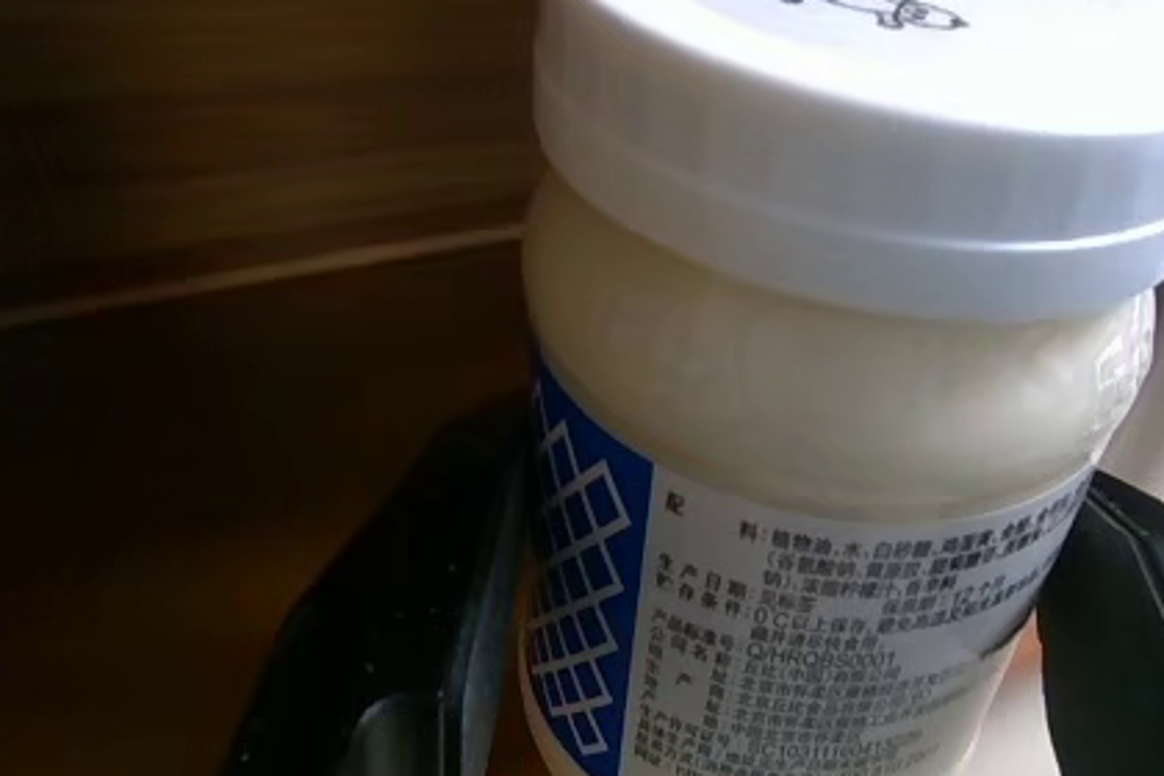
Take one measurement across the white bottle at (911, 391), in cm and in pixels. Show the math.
Real span ≈ 4.3 cm
Opposite edges: (539, 355), (1124, 412)
Apparent span = √((1124 − 539)² + (412 − 355)²) = 588 px
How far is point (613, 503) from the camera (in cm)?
8.1
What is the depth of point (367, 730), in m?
0.07
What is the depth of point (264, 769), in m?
0.06
